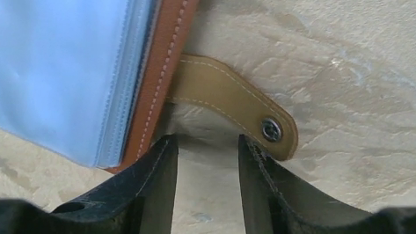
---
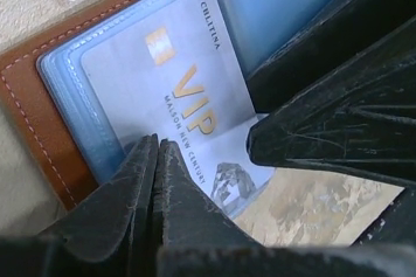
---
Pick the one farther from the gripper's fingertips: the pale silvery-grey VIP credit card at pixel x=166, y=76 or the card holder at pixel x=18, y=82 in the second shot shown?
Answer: The card holder
